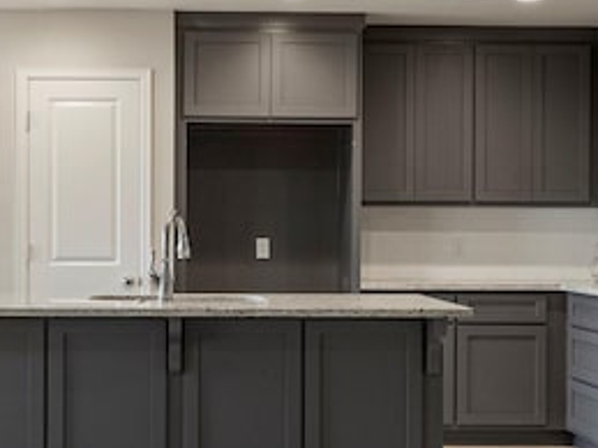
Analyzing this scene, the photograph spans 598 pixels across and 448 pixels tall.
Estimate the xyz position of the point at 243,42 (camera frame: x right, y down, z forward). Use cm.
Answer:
(-31, -100, 671)

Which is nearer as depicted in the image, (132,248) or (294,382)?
(294,382)

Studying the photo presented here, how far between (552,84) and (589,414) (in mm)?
1972

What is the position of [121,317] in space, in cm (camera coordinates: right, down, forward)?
(-67, 35, 458)

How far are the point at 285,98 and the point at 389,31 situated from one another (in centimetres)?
85

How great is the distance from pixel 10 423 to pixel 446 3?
3.30 meters

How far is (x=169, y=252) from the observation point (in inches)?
192

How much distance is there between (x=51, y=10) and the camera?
6529 millimetres

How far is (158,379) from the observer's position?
4620 mm

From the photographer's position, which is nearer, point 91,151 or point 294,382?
point 294,382

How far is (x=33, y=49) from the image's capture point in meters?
6.55

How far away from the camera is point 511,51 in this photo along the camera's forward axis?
7277 mm

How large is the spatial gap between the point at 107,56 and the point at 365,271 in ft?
6.77

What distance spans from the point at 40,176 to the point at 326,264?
1812mm

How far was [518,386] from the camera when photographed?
691 cm

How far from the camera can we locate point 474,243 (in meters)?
7.53

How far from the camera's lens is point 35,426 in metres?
4.57

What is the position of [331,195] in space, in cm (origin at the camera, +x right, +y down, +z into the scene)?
(19, -17, 733)

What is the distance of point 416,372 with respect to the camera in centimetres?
472

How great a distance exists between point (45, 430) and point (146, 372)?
444 millimetres

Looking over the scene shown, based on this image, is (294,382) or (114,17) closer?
(294,382)
